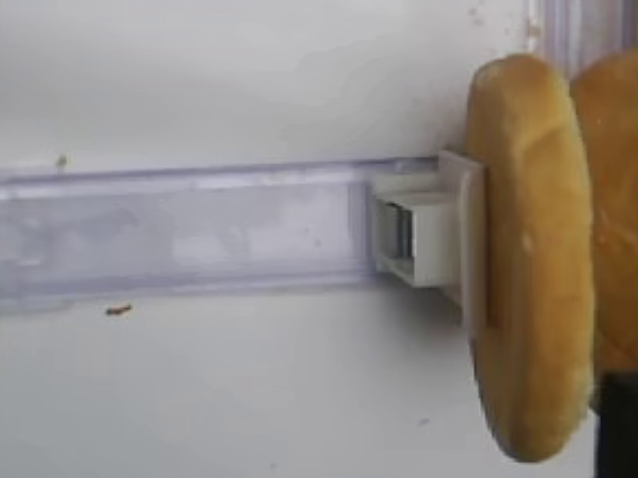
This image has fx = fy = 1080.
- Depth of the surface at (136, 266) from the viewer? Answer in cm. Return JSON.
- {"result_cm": 29.7}
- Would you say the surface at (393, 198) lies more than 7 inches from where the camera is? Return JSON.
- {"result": true}
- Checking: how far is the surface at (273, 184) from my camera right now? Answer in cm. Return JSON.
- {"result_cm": 29.9}
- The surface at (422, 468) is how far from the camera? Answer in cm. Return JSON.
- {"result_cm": 32.2}
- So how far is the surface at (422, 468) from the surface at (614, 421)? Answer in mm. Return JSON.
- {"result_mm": 212}
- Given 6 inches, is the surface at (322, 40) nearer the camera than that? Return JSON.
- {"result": false}
